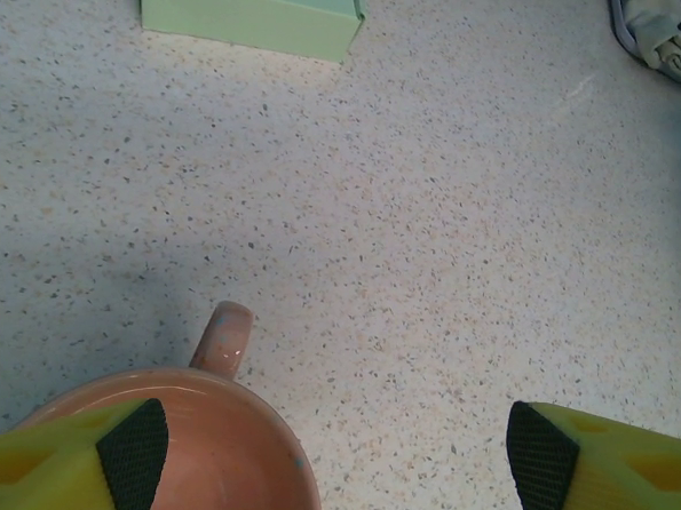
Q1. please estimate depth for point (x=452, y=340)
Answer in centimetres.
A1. 30.0 centimetres

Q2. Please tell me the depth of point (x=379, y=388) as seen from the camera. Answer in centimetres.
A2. 26.7 centimetres

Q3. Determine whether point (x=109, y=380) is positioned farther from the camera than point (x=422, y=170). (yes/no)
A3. No

